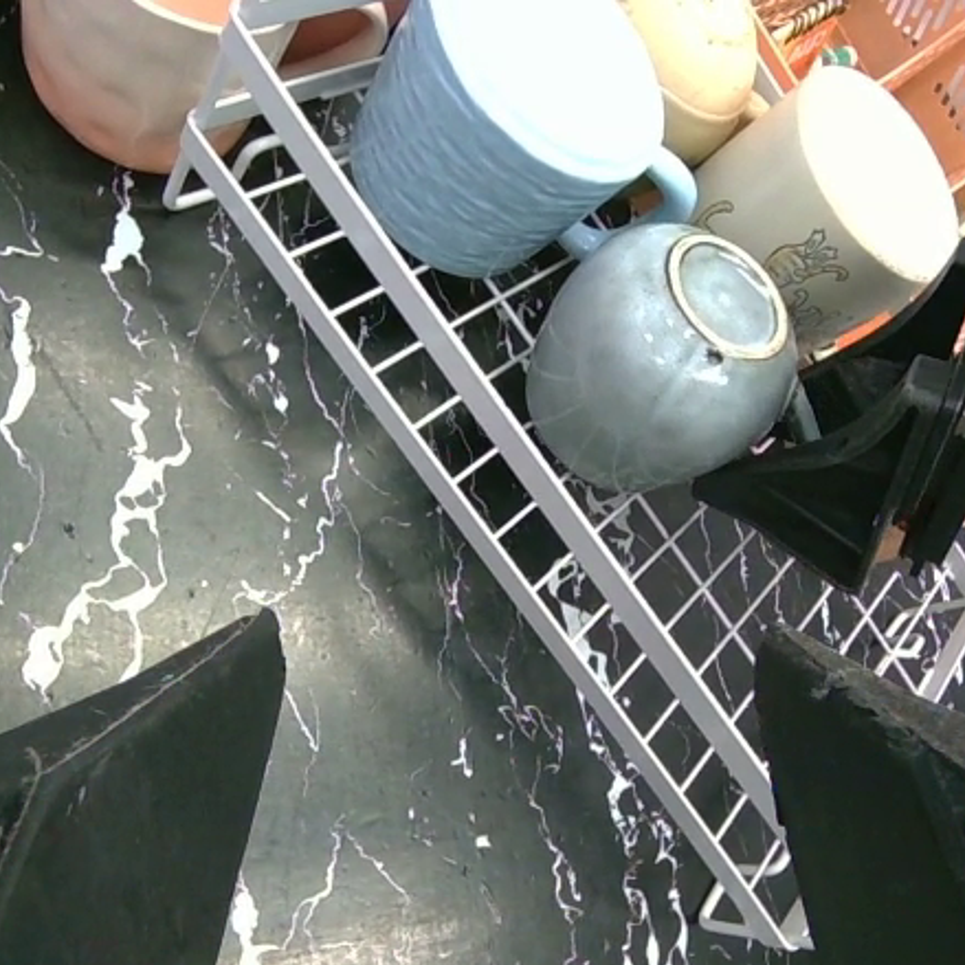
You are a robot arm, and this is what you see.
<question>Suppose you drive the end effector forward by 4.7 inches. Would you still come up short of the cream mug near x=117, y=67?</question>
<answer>yep</answer>
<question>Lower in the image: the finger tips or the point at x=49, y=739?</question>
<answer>the point at x=49, y=739</answer>
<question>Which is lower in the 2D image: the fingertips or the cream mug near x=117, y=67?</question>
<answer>the fingertips</answer>
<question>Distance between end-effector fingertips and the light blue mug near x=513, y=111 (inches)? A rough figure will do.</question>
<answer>about 8 inches</answer>
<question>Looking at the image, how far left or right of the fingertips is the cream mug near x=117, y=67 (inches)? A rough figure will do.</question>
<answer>left 5 inches</answer>
